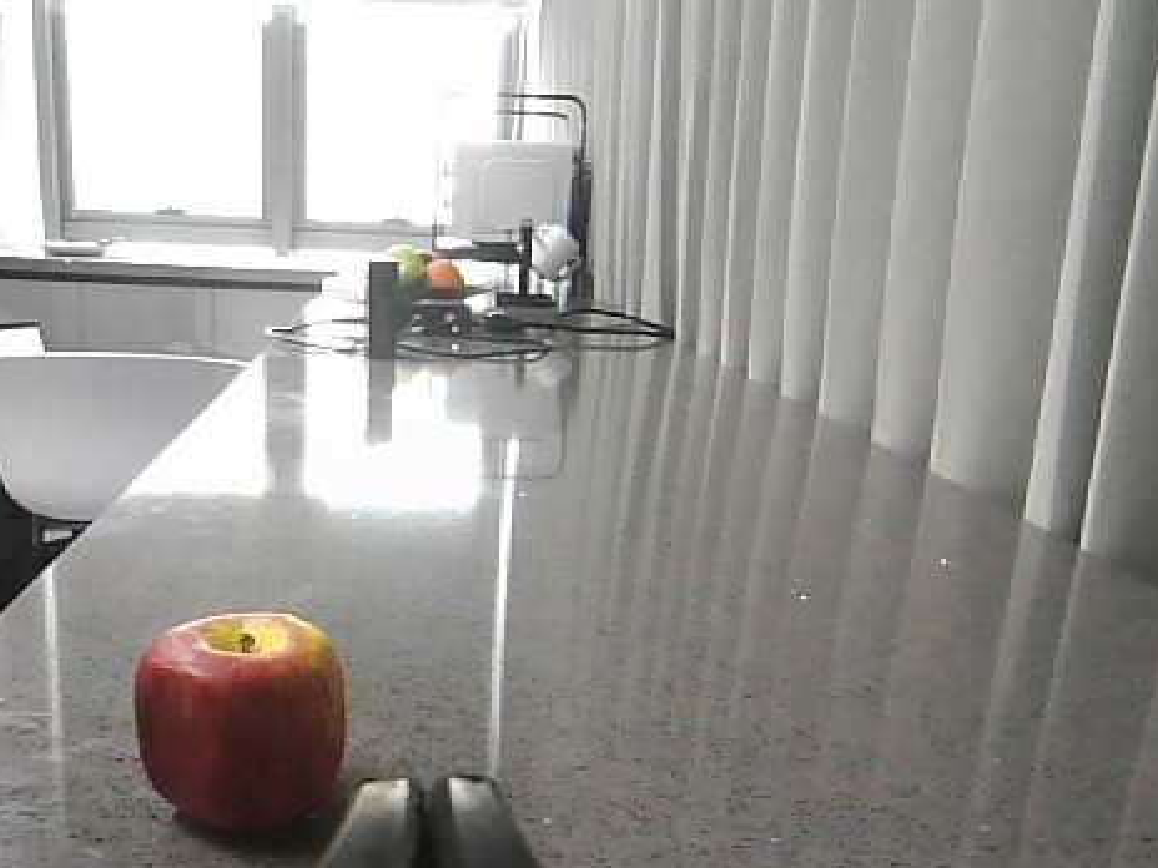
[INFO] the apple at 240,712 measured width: 7.2 centimeters
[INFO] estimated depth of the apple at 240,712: 39.9 centimeters
